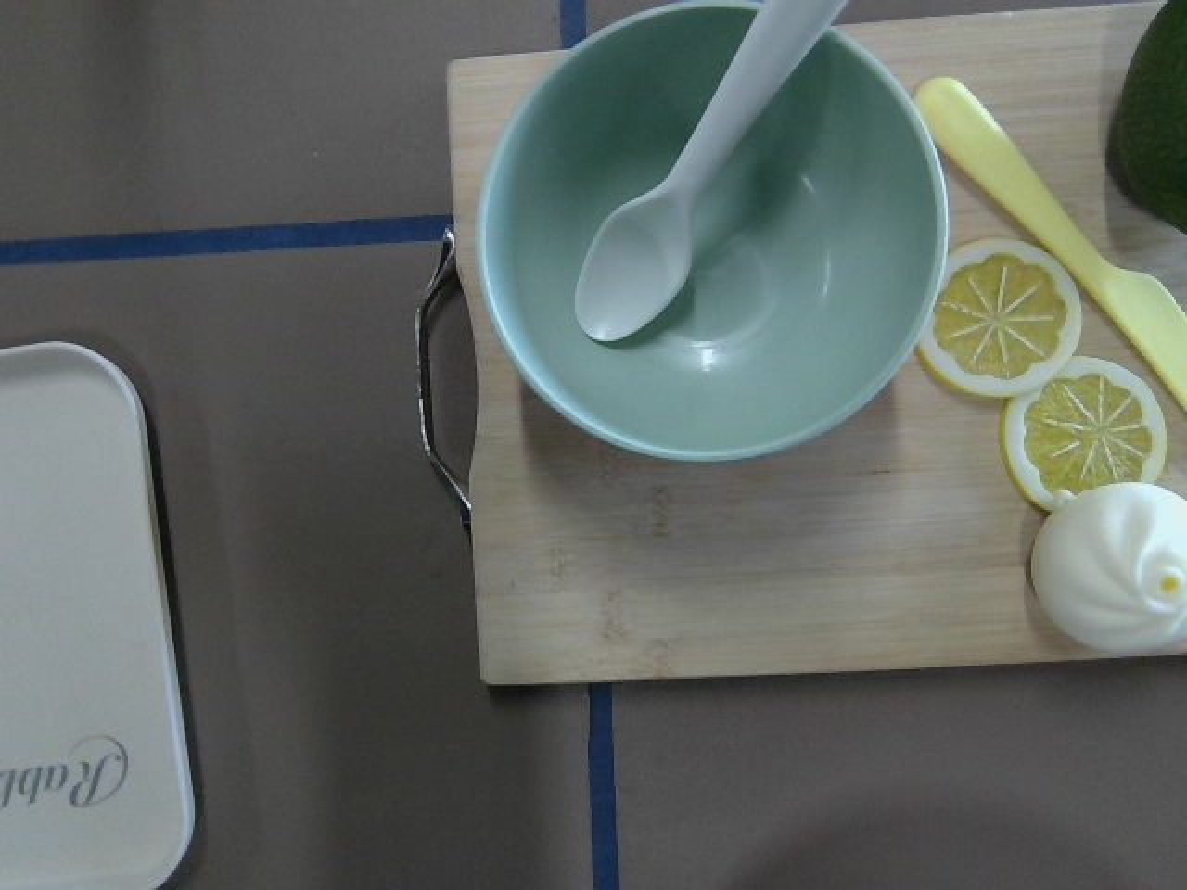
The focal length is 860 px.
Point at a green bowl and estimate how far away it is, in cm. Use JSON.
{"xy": [798, 316], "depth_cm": 28.8}
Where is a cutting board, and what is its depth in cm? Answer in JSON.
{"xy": [867, 547], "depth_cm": 31.6}
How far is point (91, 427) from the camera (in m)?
0.348
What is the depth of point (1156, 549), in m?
0.277
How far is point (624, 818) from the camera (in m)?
0.334
